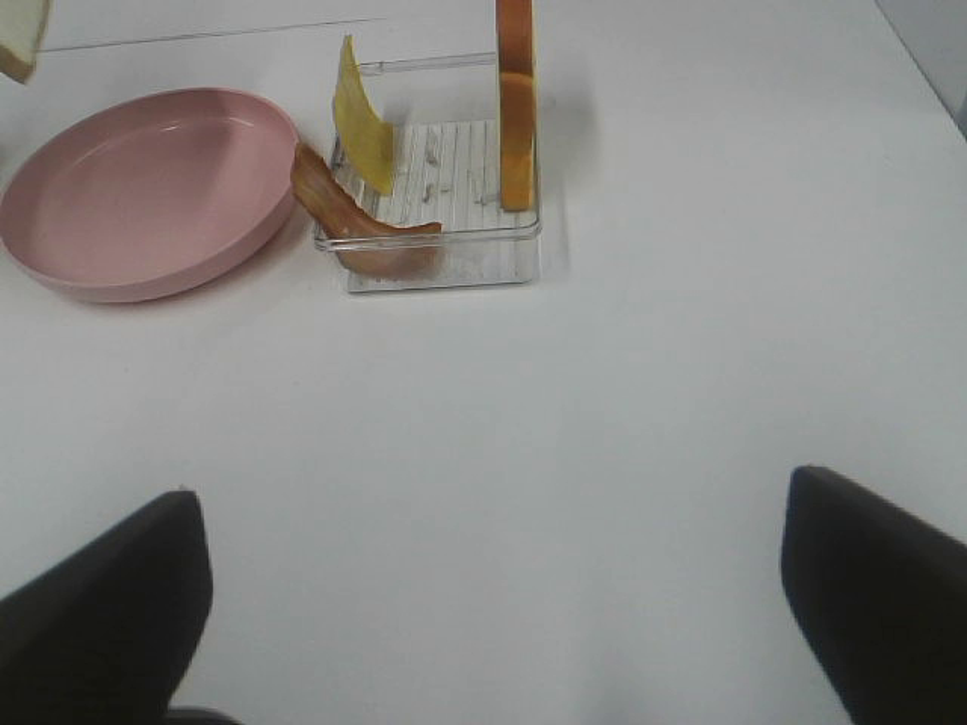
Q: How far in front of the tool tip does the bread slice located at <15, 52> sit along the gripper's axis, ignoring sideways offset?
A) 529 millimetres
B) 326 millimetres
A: B
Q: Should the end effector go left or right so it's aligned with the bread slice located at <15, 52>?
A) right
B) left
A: B
